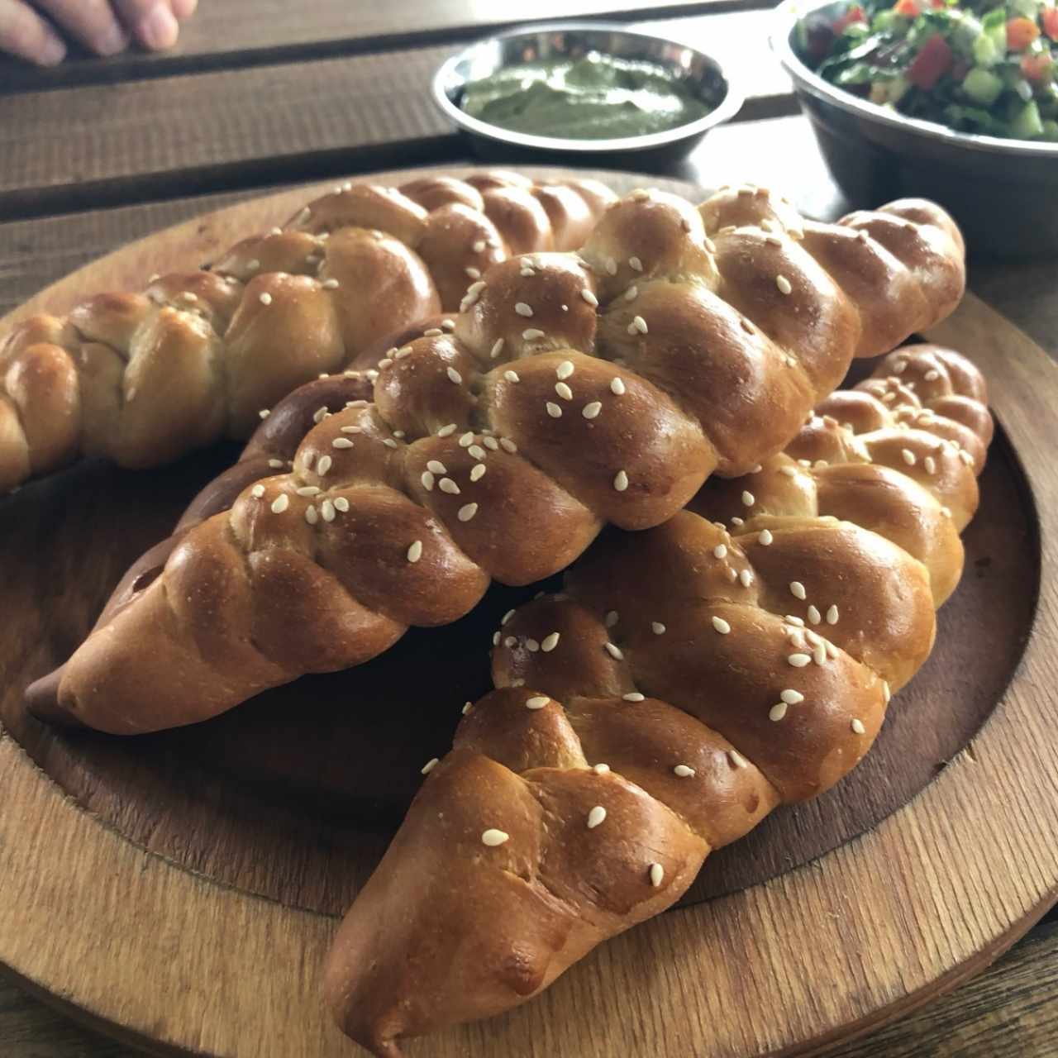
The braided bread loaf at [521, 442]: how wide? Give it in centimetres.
I'd put it at 6.0 cm.
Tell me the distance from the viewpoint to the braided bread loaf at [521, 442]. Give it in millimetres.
Approximately 334 mm.
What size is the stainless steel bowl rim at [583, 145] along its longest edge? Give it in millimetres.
Somewhere around 109 mm.
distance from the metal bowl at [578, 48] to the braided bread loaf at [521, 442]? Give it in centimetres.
~28.9 cm
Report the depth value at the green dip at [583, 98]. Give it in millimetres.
About 527 mm.
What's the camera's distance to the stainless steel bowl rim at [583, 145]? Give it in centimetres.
Approximately 50.1 cm.
